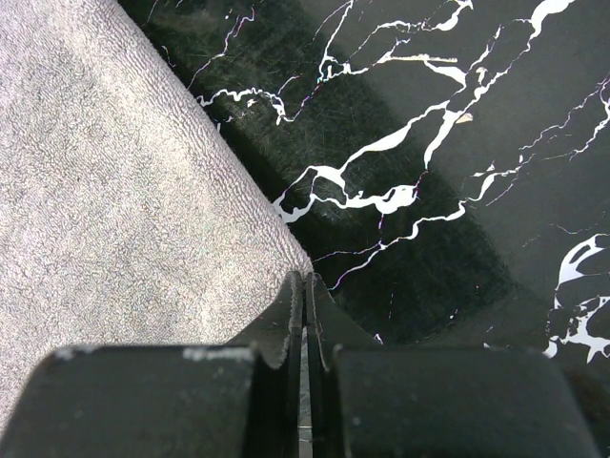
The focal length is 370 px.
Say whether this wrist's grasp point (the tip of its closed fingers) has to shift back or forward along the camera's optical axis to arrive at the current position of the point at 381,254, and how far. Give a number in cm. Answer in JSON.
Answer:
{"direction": "forward", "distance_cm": 3.8}

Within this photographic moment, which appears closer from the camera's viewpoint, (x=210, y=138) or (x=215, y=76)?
(x=210, y=138)

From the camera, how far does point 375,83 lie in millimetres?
181

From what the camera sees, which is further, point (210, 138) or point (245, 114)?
point (245, 114)

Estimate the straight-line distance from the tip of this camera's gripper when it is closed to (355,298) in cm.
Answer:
5.0

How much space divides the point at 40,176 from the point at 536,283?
9.98 inches

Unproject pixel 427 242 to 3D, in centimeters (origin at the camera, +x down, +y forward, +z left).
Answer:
(0.5, 18.3, -5.8)

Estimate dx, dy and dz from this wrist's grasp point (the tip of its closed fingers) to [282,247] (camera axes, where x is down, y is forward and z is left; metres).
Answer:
(-0.013, 0.011, 0.009)

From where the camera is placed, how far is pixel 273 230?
0.161 metres

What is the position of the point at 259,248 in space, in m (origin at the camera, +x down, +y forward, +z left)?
(0.007, 0.165, 0.022)

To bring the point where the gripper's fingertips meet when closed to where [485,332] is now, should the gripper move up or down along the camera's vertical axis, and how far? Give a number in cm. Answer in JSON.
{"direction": "down", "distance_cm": 2.9}

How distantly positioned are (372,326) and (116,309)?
13.2 centimetres

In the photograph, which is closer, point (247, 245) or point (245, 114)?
point (247, 245)

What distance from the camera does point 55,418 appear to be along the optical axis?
3.0 centimetres

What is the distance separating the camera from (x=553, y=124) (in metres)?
0.170

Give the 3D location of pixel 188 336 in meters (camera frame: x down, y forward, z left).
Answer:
(0.052, 0.187, 0.061)

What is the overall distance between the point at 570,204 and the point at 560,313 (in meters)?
0.052

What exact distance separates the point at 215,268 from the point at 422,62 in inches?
5.47

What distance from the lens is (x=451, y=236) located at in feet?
0.594

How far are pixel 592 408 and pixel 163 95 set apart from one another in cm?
25.0

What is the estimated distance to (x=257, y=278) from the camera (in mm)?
167

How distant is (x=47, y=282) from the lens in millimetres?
197

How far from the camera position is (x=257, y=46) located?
0.620 ft

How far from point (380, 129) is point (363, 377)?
16.6cm

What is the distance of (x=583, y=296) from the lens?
0.569ft
